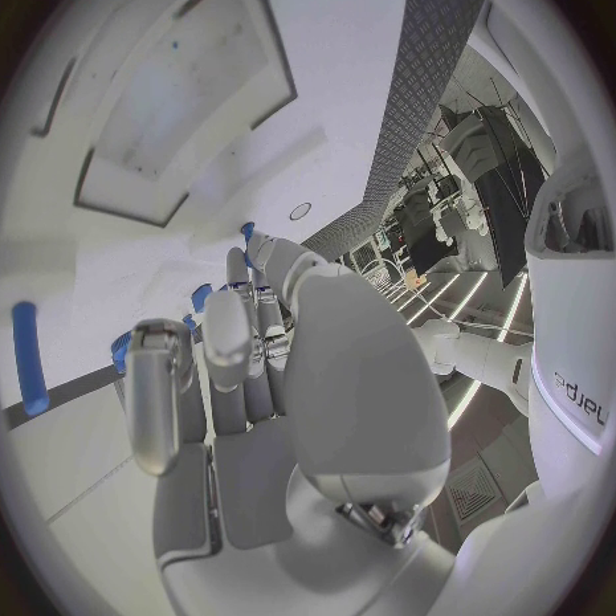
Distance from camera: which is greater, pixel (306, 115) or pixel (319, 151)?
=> pixel (319, 151)
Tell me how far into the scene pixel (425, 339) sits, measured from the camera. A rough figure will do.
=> approximately 39 cm
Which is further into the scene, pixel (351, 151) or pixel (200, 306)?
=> pixel (200, 306)
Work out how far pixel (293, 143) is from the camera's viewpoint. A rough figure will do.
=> approximately 8 cm
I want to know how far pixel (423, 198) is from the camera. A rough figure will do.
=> approximately 172 cm
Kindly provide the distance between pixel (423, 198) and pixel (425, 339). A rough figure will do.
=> approximately 204 cm
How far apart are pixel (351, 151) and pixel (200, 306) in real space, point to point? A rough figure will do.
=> approximately 17 cm
